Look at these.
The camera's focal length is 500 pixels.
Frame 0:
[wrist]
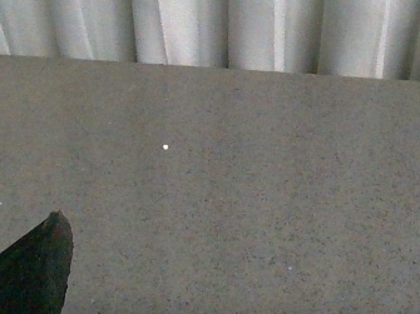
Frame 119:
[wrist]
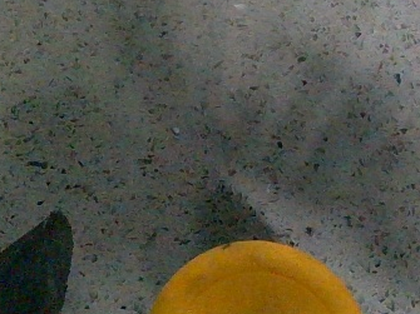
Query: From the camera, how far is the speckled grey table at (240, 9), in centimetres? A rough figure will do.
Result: 18cm
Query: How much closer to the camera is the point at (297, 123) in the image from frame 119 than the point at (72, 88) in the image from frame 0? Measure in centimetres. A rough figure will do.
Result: 51cm
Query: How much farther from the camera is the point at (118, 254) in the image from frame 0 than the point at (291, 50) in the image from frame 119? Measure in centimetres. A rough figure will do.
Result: 24cm
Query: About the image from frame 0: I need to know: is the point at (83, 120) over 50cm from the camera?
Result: yes
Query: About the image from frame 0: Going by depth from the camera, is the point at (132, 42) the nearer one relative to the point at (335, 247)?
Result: no
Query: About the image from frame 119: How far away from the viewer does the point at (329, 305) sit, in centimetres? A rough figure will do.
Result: 9cm
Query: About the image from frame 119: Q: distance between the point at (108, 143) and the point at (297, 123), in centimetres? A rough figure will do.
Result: 6cm
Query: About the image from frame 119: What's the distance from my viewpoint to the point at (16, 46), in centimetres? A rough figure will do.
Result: 18cm
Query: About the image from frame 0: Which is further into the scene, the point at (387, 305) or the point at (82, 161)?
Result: the point at (82, 161)
